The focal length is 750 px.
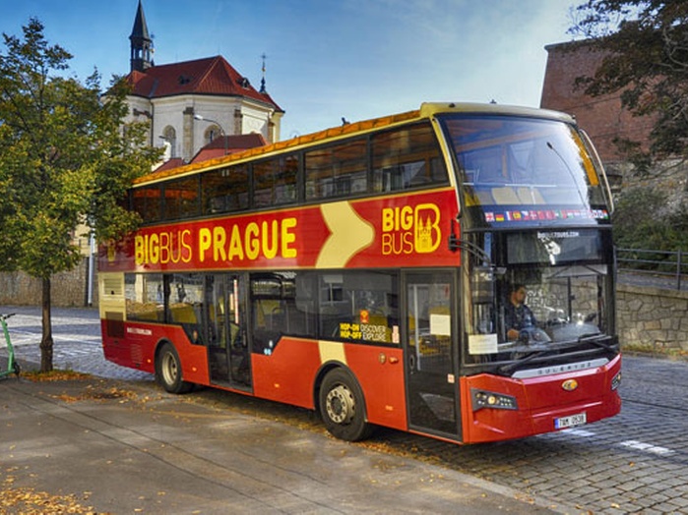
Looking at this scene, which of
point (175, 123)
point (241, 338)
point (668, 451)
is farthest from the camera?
point (175, 123)

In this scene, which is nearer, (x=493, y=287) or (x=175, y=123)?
(x=493, y=287)

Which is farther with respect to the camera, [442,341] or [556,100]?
[556,100]

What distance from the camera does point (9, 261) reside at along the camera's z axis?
15.3 metres

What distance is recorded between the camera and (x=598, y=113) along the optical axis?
38324 mm

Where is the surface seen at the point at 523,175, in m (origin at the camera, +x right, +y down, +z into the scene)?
(1.95, -0.90, 8.17)

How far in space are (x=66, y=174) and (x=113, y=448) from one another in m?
6.62

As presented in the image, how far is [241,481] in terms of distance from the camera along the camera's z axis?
752cm

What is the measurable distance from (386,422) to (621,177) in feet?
98.4

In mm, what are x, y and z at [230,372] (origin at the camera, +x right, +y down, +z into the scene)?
(-1796, 1835, 11885)

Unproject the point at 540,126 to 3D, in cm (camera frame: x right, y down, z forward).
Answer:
(224, -150, 855)

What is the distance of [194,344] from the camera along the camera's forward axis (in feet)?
42.3

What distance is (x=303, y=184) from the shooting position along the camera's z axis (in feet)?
33.4

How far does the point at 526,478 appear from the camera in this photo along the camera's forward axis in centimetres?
769

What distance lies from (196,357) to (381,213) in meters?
5.38

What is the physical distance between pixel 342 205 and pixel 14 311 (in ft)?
131

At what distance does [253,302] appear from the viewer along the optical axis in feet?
37.3

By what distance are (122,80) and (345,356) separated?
377 inches

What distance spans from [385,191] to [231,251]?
12.2ft

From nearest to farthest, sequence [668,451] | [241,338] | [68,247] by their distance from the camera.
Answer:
[668,451] < [241,338] < [68,247]

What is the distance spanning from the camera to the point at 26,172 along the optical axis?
557 inches

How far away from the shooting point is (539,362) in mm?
7847
